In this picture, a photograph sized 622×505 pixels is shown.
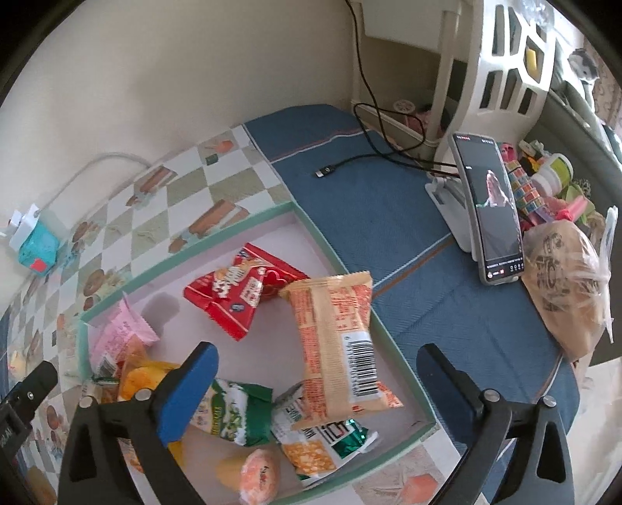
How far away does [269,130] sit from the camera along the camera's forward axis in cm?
35.2

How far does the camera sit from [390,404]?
12.0 cm

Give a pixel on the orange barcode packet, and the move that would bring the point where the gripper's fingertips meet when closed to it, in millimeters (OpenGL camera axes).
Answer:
(338, 346), offset (12, -4, 1)

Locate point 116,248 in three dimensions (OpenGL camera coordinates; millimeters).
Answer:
(-285, 37, -255)

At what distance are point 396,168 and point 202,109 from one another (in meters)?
0.350

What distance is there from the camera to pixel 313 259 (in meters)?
0.225

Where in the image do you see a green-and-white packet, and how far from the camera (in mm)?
[323, 439], 129 mm

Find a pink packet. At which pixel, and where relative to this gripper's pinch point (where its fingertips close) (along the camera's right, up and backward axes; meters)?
(121,330), offset (-0.176, -0.015, -0.029)

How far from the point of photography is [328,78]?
0.376 m

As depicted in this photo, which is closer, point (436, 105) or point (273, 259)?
point (273, 259)

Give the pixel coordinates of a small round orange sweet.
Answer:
(259, 476)

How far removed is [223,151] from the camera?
12.88 inches

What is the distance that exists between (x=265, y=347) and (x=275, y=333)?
15 mm

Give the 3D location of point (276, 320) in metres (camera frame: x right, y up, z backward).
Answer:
(-0.033, -0.040, -0.200)

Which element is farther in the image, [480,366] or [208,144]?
[208,144]

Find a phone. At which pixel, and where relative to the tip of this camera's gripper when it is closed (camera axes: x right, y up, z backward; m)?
(490, 210), offset (0.178, 0.102, -0.061)

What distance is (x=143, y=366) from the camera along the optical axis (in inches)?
4.97

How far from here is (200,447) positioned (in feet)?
0.478

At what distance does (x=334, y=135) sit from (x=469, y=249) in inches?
10.31

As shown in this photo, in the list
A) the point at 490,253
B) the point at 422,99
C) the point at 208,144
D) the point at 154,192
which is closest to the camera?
the point at 490,253

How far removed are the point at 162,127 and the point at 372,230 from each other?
1.317 feet

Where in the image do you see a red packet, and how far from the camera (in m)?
[241,288], 0.169 m

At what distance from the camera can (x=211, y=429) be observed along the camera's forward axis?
0.124 metres
